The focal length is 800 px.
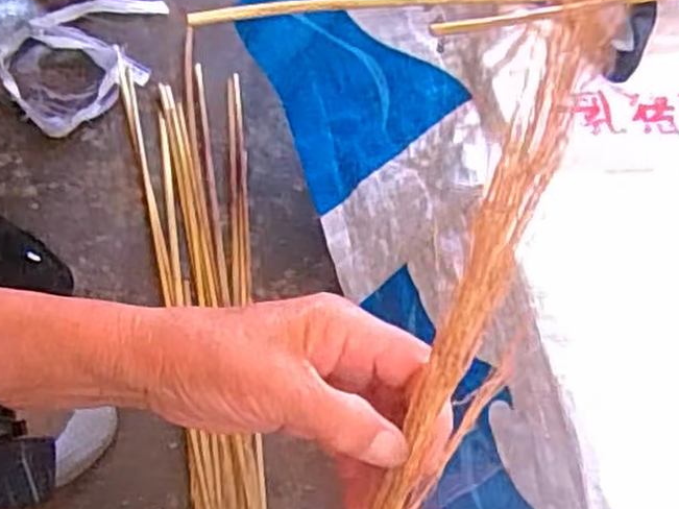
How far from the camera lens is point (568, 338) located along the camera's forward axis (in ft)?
1.812

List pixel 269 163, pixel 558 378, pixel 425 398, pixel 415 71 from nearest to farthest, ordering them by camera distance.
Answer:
pixel 425 398 < pixel 558 378 < pixel 415 71 < pixel 269 163

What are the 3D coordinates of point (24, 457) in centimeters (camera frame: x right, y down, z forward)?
(-13.4, 8.6, 31.6)

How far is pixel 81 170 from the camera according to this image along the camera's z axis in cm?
89.4

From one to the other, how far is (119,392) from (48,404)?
35 mm

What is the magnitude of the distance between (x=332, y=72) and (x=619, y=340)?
1.261ft

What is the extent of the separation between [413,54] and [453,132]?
0.334ft

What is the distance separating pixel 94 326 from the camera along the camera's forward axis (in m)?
0.304

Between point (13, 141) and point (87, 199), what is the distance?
0.121 metres

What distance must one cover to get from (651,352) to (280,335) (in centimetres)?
34.6

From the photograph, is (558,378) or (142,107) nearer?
(558,378)

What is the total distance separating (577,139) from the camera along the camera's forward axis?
624 mm

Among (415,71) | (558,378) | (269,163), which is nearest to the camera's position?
(558,378)

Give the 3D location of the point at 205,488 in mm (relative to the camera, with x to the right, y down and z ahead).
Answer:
(-126, 218, 714)

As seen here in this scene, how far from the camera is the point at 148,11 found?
40.61 inches

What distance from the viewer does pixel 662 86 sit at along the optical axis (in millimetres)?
679

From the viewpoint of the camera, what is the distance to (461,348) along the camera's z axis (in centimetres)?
28.5

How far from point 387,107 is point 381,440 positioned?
49.6 cm

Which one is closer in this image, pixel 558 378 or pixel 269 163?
pixel 558 378

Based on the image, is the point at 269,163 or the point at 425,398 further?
the point at 269,163

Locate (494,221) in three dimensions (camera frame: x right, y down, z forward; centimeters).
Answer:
(5.0, -1.0, 27.8)

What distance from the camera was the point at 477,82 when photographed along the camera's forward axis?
68.3 cm

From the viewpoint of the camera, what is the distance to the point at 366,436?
291 mm
